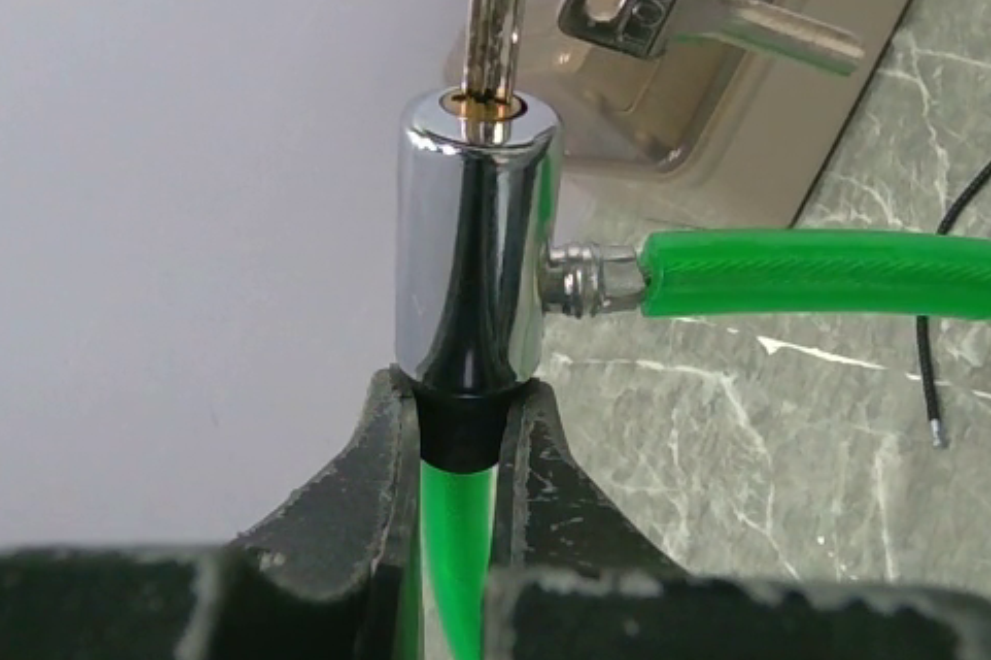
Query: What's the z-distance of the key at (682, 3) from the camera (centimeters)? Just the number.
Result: 11.6
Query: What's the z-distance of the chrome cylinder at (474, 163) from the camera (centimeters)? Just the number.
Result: 10.9
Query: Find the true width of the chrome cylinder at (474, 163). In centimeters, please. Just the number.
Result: 2.0
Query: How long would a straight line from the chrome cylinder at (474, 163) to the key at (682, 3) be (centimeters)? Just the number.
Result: 3.5
